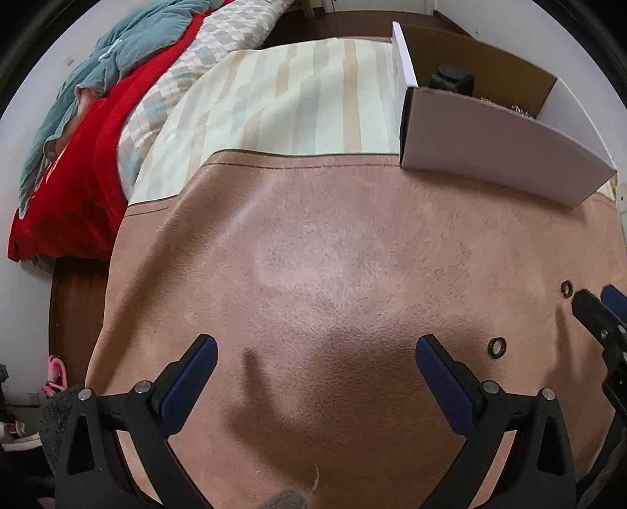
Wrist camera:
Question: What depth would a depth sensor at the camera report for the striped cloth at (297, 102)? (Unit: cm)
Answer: The camera is 16.9 cm from the striped cloth at (297, 102).

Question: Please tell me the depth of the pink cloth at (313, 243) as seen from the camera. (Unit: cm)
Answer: Approximately 15.0 cm.

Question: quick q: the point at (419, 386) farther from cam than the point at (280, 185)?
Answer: nope

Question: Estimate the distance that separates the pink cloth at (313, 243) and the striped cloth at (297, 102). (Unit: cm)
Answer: It's about 12.6 cm.

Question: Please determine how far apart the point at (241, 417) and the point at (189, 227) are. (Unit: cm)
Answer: Approximately 13.7 cm.

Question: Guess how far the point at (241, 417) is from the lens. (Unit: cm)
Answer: It's roughly 12.9 cm from the lens.

